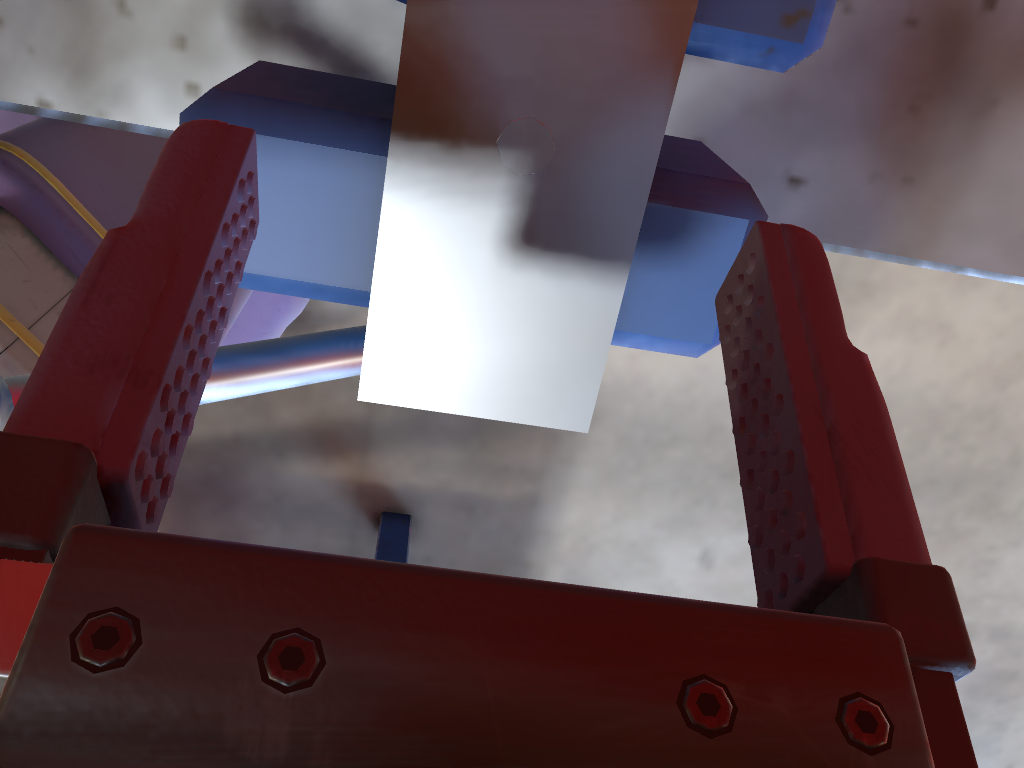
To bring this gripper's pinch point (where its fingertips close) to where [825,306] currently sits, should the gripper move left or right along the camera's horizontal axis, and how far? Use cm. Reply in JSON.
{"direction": "right", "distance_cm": 4.2}

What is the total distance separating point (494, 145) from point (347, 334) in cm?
10.0

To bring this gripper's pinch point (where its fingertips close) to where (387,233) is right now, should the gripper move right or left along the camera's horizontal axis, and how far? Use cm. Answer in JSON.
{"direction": "left", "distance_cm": 2.3}

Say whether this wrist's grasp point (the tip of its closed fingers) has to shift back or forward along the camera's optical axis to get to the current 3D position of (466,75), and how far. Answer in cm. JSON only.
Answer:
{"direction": "forward", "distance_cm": 3.2}

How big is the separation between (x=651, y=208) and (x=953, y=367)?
135.4 cm

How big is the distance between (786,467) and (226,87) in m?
0.130

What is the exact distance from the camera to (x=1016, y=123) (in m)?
0.325

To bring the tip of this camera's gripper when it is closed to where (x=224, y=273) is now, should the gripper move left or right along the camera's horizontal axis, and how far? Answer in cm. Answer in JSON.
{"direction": "left", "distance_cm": 3.5}

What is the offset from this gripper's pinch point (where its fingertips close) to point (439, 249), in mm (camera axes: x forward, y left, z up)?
(46, 13, 3)

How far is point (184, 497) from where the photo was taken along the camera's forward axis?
4.627 feet

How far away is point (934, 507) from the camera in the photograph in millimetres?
1483

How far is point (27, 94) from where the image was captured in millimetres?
305

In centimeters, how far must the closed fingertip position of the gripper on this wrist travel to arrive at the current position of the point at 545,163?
4.4

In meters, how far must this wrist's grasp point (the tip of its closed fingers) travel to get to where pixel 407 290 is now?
0.054

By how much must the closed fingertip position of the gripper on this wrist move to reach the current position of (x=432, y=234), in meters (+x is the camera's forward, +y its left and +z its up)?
(0.045, 0.014, 0.005)

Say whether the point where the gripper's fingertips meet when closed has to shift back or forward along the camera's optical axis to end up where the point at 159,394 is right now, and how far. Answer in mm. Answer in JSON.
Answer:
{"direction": "back", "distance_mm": 38}

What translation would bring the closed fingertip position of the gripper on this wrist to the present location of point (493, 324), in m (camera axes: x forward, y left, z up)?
(0.054, 0.003, -0.012)

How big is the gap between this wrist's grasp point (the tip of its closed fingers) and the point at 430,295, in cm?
5.3

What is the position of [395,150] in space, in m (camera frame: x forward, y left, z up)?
(0.166, 0.022, 0.043)

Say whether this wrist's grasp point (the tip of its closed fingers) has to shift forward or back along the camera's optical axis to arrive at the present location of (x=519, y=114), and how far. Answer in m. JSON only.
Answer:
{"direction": "forward", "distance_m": 0.035}
